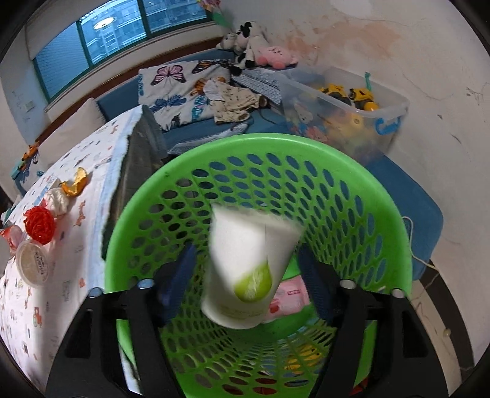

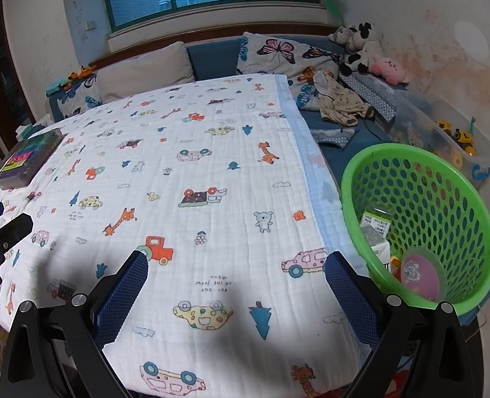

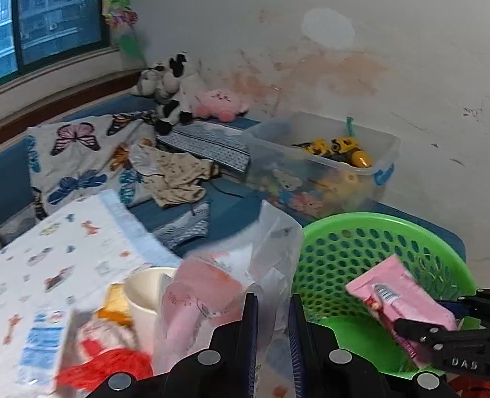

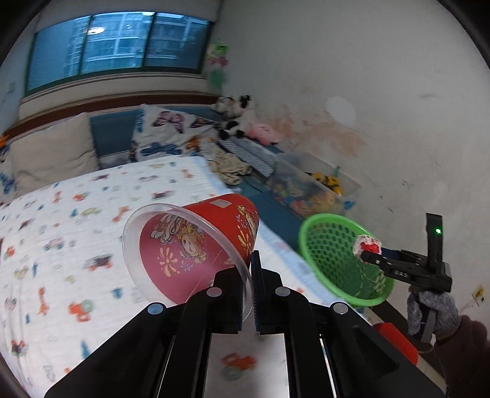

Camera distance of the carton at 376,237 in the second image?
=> 0.244 m
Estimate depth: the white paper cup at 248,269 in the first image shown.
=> 0.092 m
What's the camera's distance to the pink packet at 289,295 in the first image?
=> 0.288 m
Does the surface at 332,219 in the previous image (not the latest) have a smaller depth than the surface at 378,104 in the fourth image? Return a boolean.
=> true
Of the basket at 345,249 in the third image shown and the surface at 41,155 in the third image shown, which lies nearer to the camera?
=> the basket at 345,249 in the third image shown
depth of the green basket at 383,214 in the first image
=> 0.133 m
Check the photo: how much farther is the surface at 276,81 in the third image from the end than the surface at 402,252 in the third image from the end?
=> 0.134 m
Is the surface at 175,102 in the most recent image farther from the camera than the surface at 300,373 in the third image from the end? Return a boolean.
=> true
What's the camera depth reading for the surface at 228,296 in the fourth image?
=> 0.076 m
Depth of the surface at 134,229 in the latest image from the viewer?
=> 0.108 m
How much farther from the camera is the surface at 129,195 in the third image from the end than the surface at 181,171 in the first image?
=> 0.054 m
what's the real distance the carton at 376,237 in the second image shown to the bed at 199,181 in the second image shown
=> 0.240 m
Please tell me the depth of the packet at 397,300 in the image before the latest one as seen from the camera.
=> 0.245 m
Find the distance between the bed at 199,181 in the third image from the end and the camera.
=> 0.276 m
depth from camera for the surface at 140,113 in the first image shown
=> 0.408 m
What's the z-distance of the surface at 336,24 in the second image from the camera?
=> 1.273 m
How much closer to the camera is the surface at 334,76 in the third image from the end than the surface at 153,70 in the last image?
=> 0.304 m
